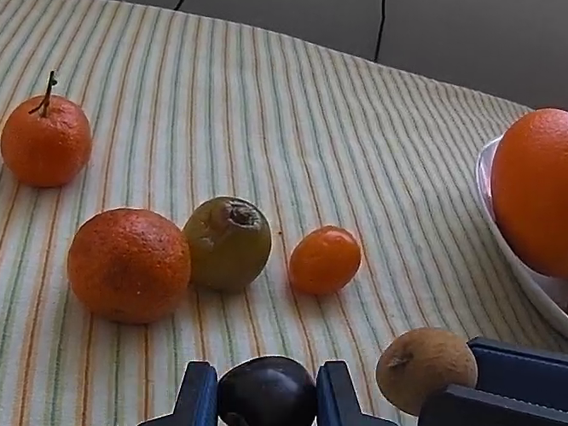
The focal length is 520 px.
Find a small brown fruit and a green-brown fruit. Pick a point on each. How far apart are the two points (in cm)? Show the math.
Small brown fruit: at (421, 362), depth ≈ 13.0 cm
Green-brown fruit: at (227, 231), depth ≈ 17.8 cm
Difference across the image ≈ 6.4 cm
Depth difference = 17.8 - 13.0 = 4.8 cm
Total distance = √(difference across the image² + depth difference²) = √(6.4² + 4.8²) = 8.0 cm
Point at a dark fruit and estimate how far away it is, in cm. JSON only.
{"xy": [265, 397], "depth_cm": 11.2}
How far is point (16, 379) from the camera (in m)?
0.140
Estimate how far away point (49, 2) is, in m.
0.303
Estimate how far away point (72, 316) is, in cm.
16.2
